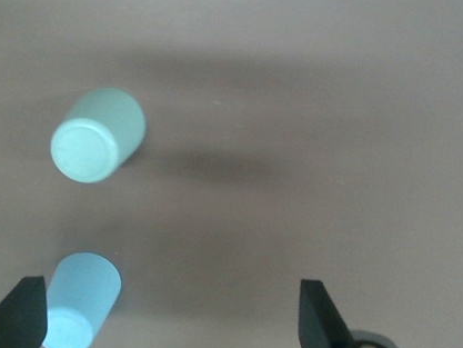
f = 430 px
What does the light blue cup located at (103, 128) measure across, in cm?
6.3 cm.
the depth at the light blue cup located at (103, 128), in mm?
345 mm.
